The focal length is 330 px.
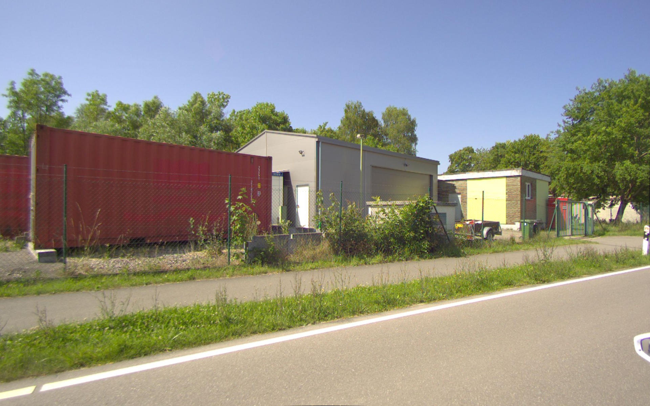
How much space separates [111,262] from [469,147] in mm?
75540

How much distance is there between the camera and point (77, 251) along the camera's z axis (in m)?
7.66

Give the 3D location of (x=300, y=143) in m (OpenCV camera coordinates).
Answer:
(-1.41, -3.06, 17.21)

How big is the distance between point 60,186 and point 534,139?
68306mm

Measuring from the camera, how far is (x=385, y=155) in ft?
66.9

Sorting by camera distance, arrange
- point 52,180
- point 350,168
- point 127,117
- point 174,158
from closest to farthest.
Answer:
point 52,180
point 174,158
point 350,168
point 127,117

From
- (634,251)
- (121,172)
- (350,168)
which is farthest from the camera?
(350,168)

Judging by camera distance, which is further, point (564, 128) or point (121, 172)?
point (564, 128)

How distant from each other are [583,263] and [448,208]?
4.34m

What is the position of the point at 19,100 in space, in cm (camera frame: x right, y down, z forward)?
(-3207, -1053, 3472)

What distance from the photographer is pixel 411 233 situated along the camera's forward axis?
10098mm

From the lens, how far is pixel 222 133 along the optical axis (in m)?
45.4

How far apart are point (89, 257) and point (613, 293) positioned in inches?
408

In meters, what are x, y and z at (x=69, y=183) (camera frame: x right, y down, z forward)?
(-5.81, -0.48, 7.51)

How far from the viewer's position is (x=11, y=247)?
8.11m

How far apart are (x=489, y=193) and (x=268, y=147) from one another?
49.9ft

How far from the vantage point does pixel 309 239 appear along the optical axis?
901 centimetres

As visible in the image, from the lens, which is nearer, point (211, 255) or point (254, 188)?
point (211, 255)

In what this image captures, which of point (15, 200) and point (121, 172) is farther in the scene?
point (15, 200)

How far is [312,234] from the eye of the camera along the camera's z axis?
30.8 feet

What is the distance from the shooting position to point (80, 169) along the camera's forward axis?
25.2ft

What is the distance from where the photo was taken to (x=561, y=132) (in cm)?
3319

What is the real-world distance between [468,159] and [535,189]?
1973 inches
